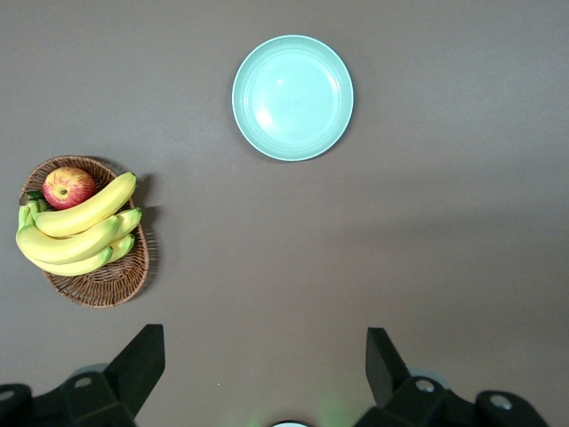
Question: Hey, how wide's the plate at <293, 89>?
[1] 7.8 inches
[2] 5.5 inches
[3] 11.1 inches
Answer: [1]

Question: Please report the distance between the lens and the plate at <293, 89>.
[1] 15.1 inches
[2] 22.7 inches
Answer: [2]

